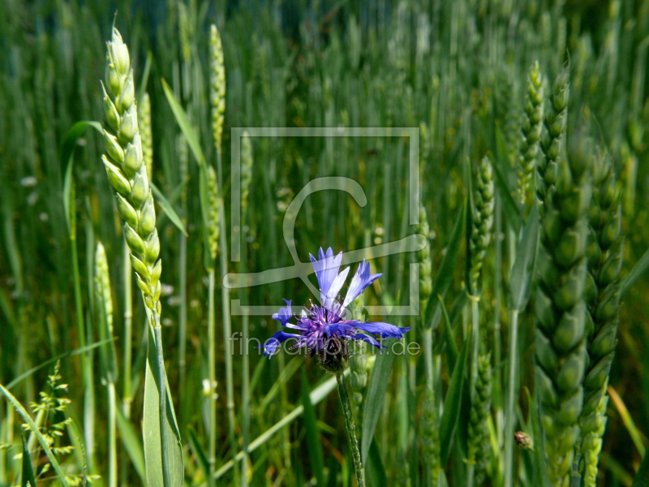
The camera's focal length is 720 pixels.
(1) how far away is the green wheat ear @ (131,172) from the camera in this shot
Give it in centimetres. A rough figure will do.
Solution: ~21 centimetres
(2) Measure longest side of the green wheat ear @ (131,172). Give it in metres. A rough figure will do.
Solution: ~0.09 metres
